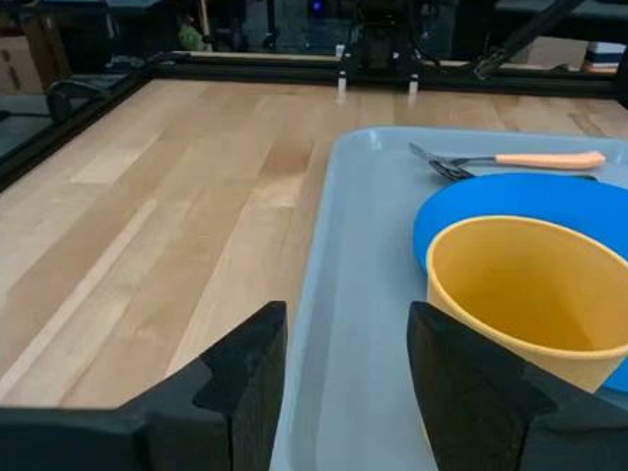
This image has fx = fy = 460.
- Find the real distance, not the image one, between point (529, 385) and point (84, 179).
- 48.3 centimetres
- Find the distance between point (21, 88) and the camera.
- 354.1 centimetres
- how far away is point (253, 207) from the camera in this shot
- 41.5 centimetres
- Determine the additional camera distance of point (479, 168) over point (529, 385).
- 42.7 centimetres
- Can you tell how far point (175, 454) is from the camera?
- 4.5 centimetres
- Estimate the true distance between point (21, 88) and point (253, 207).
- 400.6 centimetres
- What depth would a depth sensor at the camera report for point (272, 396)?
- 8.8 centimetres
